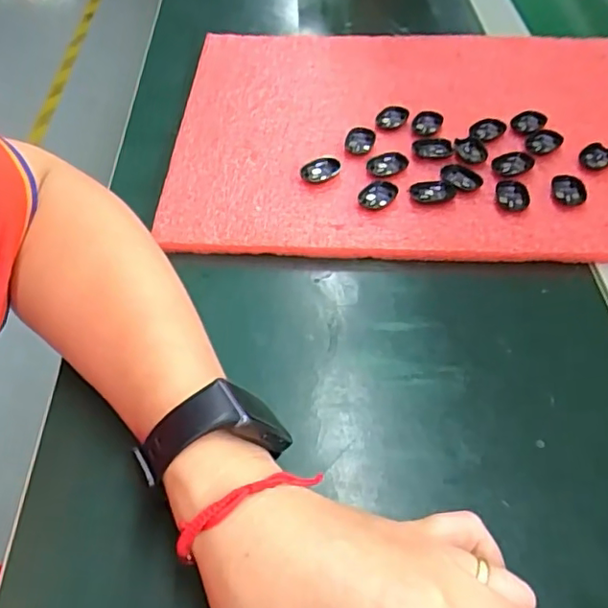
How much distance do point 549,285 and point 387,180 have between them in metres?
0.118

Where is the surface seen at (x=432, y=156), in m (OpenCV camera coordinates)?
(0.086, -0.099, 0.407)

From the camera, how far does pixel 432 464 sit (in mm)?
274

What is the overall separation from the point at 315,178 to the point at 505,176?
4.87 inches

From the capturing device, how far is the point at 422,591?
18.3 cm

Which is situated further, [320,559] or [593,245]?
[593,245]

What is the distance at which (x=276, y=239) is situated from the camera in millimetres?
356

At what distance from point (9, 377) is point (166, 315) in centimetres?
35.5

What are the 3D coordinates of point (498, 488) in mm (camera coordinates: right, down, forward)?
(87, 83, 268)

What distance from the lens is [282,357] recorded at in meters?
0.316

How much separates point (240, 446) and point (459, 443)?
0.375 feet

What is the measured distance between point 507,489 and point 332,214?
18.7 cm

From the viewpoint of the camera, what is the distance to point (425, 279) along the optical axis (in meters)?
0.349

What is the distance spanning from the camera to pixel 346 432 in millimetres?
287

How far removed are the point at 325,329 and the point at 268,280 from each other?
4.7 centimetres

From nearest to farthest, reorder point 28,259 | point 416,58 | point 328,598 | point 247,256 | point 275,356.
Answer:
point 328,598 < point 28,259 < point 275,356 < point 247,256 < point 416,58

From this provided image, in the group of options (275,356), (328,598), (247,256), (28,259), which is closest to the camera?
(328,598)

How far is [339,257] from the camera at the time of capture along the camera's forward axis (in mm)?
356

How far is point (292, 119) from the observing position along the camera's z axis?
0.441 m

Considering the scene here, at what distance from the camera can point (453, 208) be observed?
0.376 meters

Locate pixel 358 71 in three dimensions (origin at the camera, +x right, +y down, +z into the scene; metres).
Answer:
(0.042, -0.180, 0.468)

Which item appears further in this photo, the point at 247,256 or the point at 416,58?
the point at 416,58

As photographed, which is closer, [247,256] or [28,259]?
[28,259]
